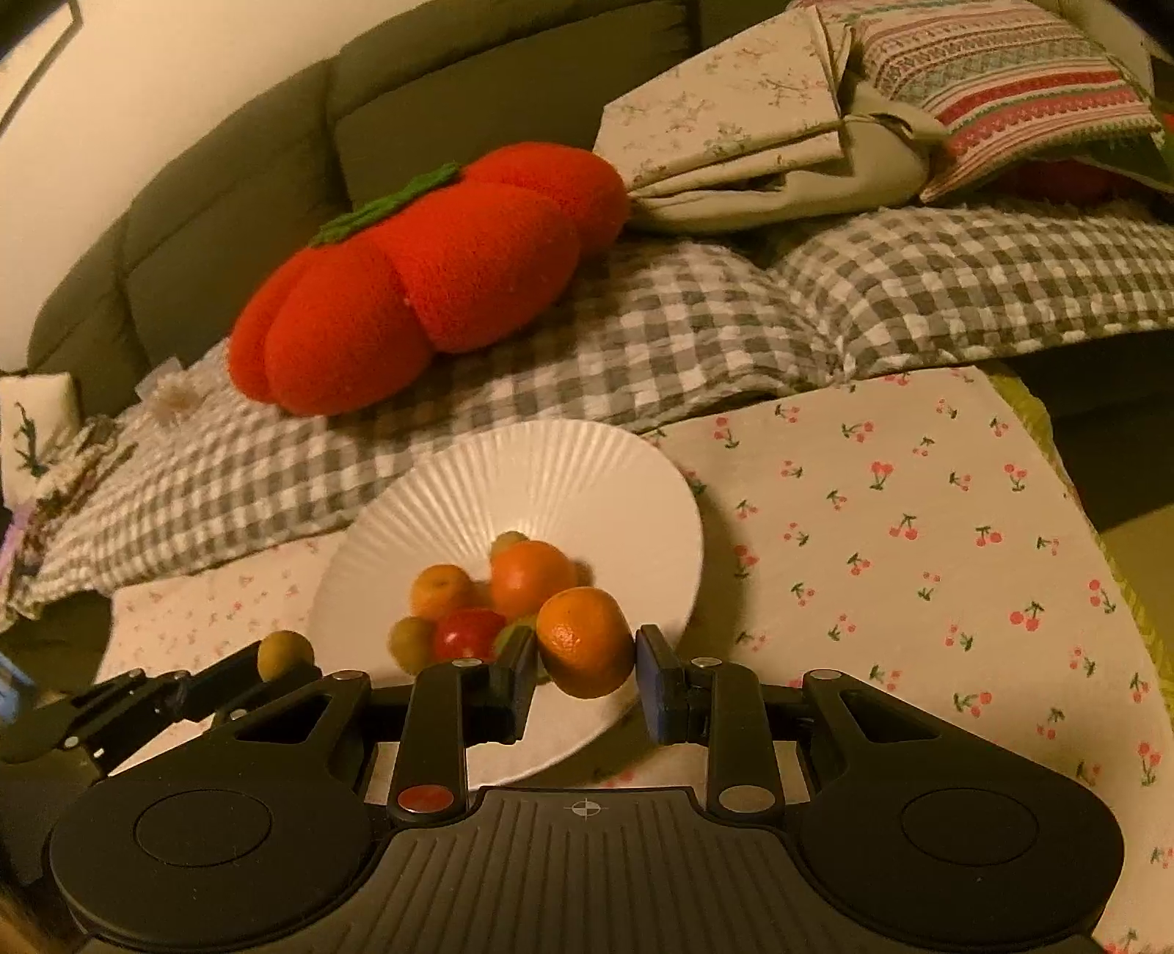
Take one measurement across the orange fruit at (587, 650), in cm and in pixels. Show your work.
Real size ≈ 2.8 cm
Edge pixels: (567, 589), (602, 695)
Size in pixels = √((602 − 567)² + (695 − 589)²) = 112 px
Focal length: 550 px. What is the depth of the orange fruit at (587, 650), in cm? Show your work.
Depth = focal length × real size ÷ size in pixels = 550 × 2.8 ÷ 112 = 13.8 cm
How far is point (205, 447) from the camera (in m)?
0.428
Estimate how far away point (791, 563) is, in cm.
24.8
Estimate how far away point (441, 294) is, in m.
0.313
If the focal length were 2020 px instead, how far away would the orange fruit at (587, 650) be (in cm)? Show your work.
Depth = focal length × real size ÷ size in pixels = 2020 × 2.8 ÷ 112 = 50.5 cm
